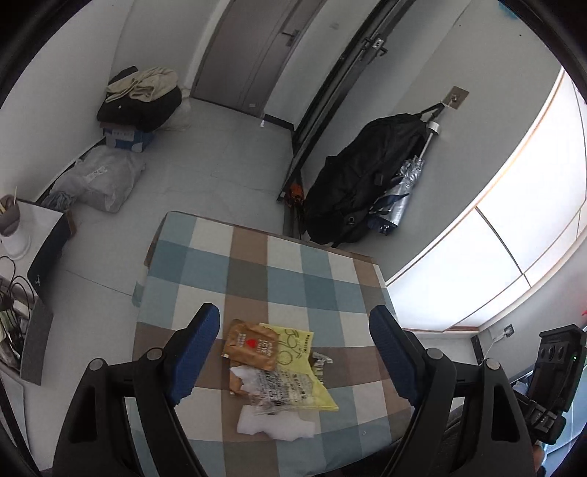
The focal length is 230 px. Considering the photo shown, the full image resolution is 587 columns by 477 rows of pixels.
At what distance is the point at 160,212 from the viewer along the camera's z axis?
823 millimetres

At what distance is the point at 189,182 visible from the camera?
1.014 meters

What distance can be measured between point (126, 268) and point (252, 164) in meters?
1.031

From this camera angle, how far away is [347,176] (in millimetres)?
541

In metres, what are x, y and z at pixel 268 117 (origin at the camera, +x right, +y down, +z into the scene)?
(-0.264, -1.428, 2.125)

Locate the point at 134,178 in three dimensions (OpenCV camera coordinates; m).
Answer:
(-0.693, -0.318, 0.781)

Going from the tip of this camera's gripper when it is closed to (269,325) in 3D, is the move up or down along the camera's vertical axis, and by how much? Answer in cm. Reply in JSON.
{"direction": "down", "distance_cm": 6.3}

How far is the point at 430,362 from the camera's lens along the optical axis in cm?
6.5

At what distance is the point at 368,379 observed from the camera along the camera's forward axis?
29.6cm

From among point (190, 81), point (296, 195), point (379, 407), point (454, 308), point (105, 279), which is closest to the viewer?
point (379, 407)

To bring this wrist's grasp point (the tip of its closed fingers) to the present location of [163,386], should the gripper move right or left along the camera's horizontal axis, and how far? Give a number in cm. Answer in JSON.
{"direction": "left", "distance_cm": 4.3}

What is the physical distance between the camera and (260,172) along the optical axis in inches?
53.82

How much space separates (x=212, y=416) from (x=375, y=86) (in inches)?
47.71

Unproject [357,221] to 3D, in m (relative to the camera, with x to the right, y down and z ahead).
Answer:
(0.171, -0.077, 0.580)

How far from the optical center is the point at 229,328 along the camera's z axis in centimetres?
26.2

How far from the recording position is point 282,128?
2143mm

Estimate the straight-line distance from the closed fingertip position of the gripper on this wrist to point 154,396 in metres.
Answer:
0.092

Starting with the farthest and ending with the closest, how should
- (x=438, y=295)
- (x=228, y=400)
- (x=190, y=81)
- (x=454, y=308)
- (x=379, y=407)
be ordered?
(x=190, y=81) > (x=454, y=308) > (x=438, y=295) > (x=379, y=407) > (x=228, y=400)

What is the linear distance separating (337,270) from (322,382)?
0.220m

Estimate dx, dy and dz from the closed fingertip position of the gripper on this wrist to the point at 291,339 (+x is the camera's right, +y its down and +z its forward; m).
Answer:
(-0.001, 0.082, 0.150)

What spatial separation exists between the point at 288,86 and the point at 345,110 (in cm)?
129.2

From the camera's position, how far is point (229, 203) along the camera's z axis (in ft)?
3.444

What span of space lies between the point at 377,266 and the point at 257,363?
36.0cm

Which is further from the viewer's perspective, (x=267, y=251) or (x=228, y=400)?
(x=267, y=251)

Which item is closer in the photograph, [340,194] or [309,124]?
[340,194]

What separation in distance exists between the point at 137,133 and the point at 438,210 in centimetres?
137.0

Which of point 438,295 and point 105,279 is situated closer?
point 105,279
